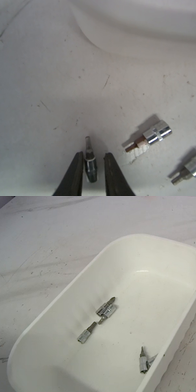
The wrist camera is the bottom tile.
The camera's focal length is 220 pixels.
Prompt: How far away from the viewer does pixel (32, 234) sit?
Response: 60.0 cm

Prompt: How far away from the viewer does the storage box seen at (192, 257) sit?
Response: 27.9 cm

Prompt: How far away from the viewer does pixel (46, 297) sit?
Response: 42.9 cm

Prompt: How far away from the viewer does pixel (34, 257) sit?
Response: 52.8 cm

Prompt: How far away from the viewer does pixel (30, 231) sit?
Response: 61.0 cm

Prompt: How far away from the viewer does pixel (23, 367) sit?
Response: 28.0 cm

